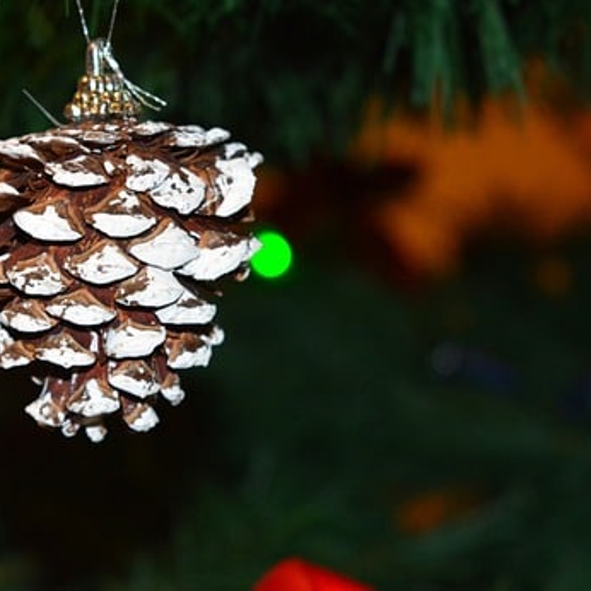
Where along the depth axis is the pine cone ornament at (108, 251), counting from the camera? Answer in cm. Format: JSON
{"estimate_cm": 28.0}
